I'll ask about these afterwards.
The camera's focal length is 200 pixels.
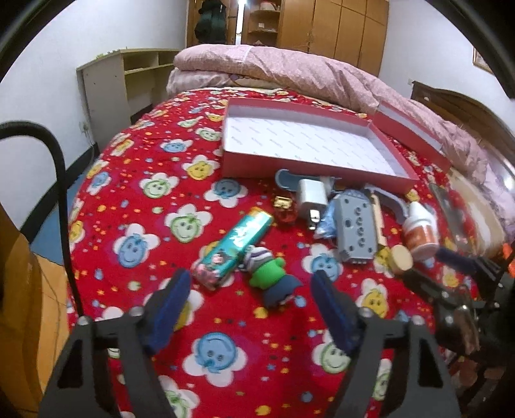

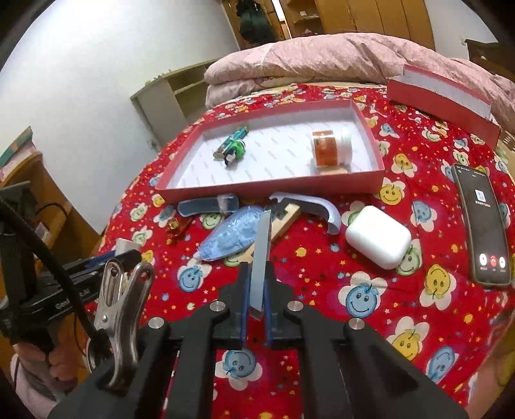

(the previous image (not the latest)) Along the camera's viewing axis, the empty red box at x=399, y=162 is 24.6 cm out.
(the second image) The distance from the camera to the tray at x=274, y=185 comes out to 19.3 cm.
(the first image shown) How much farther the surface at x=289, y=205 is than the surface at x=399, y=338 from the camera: 12.0 cm.
